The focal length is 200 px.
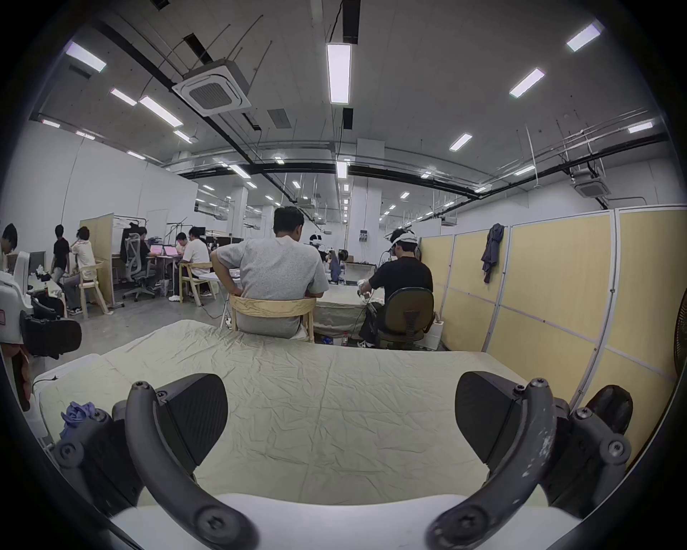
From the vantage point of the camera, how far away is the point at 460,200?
7490 millimetres

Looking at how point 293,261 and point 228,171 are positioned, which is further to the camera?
point 228,171

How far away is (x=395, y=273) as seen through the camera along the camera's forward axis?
1529 millimetres

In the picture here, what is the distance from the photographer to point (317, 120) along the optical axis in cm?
516.6

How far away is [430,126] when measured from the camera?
15.822ft

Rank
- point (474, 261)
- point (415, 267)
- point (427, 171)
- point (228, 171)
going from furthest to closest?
point (427, 171) > point (228, 171) > point (474, 261) > point (415, 267)

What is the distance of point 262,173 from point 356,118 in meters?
3.644

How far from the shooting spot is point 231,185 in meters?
7.207

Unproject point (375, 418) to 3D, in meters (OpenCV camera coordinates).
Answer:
(0.101, 0.457, 0.544)

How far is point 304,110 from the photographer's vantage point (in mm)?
4685

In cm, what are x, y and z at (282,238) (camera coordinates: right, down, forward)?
(-35.2, -21.4, 112.4)

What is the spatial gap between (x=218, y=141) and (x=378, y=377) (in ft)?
29.065

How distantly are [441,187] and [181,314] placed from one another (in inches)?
295.72

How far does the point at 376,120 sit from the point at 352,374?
685.3 cm

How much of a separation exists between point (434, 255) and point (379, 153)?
5299mm

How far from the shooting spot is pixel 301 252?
1116mm

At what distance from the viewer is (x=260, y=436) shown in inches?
16.24

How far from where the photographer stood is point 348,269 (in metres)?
6.454

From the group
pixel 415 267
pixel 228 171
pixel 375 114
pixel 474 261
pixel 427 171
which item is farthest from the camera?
pixel 427 171

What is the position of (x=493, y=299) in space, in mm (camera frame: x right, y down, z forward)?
(1281, 209, 1432)

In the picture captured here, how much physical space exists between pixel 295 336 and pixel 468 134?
721.8cm

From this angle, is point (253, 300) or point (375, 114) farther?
point (375, 114)

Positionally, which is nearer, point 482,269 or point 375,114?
point 482,269
